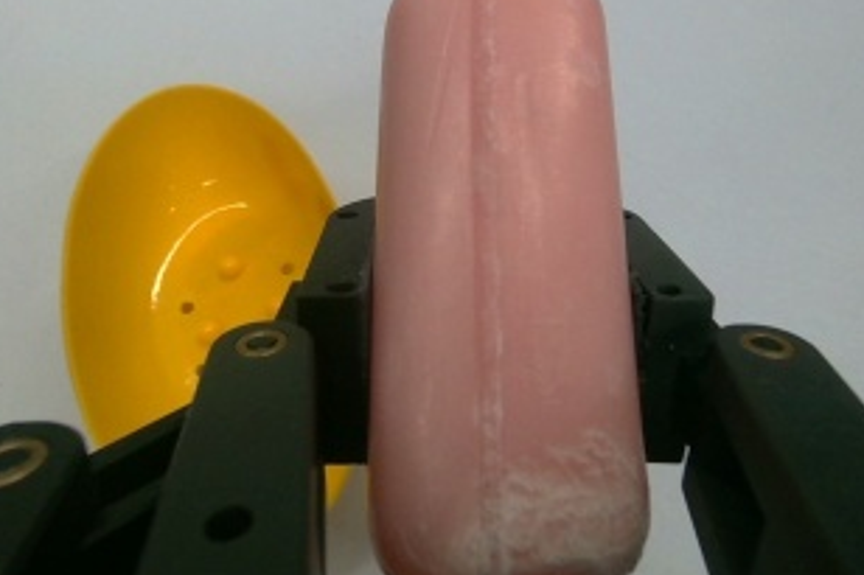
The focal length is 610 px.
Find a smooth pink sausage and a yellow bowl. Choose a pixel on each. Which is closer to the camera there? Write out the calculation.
Smooth pink sausage: at (497, 265), depth ≈ 7.3 cm
Yellow bowl: at (178, 265), depth ≈ 18.4 cm
Compare the depths: 7.3 < 18.4
Closer to the camera: smooth pink sausage
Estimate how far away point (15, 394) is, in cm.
19.2
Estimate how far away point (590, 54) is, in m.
0.084
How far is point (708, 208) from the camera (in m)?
0.233
